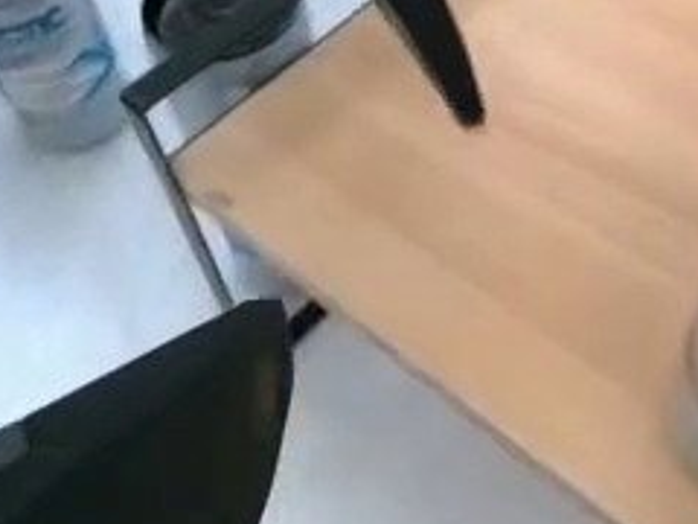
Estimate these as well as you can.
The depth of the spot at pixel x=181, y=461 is 3in.
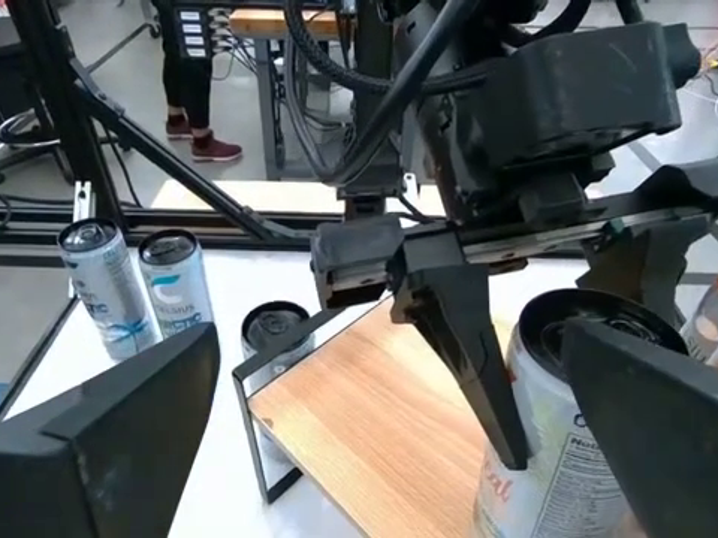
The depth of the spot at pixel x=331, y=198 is 31in.
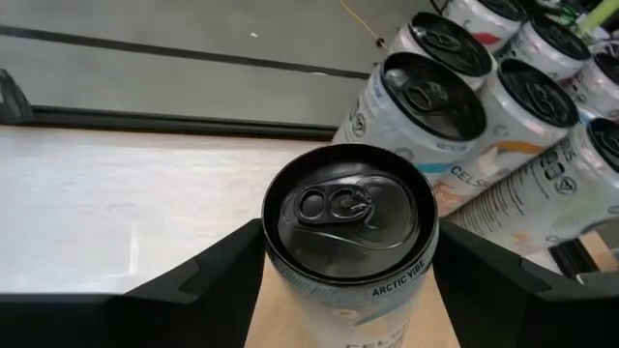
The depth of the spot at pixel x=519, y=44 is 10in.
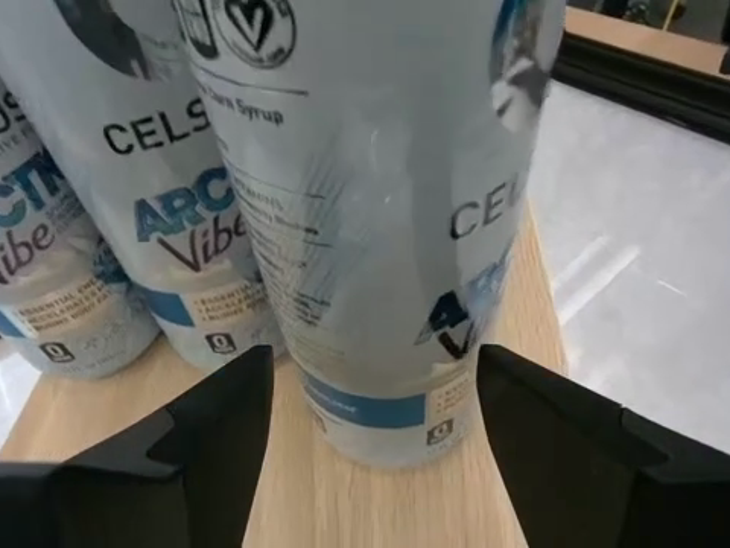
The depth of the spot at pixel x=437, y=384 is 5in.
